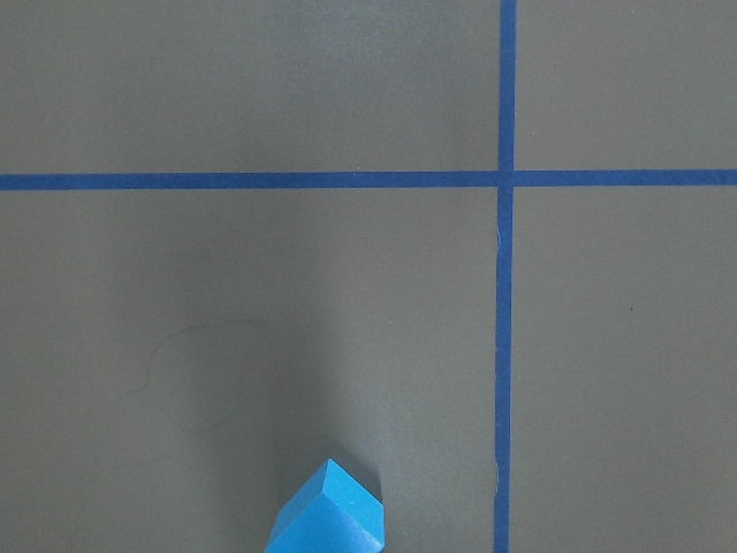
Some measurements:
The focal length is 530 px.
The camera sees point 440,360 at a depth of 35.4 cm.
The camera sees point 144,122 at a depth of 34.5 cm.
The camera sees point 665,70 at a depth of 34.0 cm.
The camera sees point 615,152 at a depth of 34.3 cm.
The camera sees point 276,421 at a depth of 35.7 cm.
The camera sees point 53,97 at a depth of 34.6 cm.
